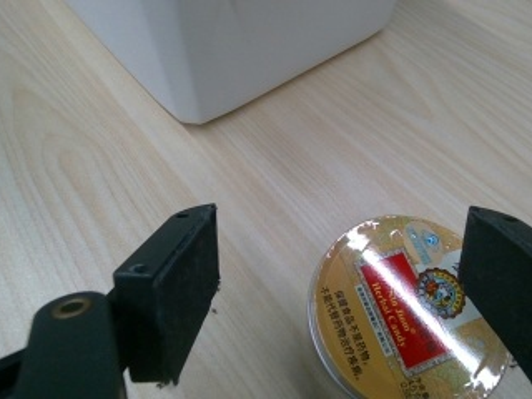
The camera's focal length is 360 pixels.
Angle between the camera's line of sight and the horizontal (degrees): 60
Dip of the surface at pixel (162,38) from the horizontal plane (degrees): 89
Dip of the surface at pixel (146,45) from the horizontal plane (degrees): 89
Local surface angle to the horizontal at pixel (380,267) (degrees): 1
